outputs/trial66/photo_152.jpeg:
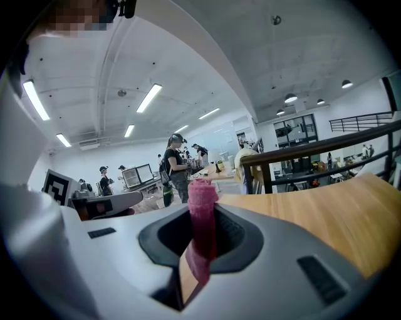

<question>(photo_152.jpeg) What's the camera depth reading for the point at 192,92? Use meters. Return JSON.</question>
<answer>{"answer_m": 3.43}</answer>
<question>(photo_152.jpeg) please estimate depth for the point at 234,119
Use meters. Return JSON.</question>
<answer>{"answer_m": 4.85}</answer>
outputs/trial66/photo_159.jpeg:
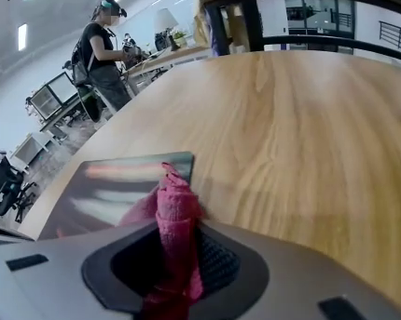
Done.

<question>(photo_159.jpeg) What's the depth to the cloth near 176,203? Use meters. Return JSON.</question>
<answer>{"answer_m": 0.09}</answer>
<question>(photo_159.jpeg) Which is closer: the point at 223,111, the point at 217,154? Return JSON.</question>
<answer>{"answer": "point at 217,154"}</answer>
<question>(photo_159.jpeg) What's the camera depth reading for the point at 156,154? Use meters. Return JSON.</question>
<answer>{"answer_m": 0.19}</answer>
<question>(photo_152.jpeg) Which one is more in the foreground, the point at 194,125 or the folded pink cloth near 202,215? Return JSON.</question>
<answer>{"answer": "folded pink cloth near 202,215"}</answer>
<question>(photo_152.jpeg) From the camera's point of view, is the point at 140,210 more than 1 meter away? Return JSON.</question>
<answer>{"answer": true}</answer>
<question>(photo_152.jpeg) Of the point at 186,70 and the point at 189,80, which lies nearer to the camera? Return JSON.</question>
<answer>{"answer": "point at 186,70"}</answer>
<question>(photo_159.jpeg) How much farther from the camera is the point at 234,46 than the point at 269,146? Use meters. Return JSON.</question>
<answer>{"answer_m": 0.43}</answer>
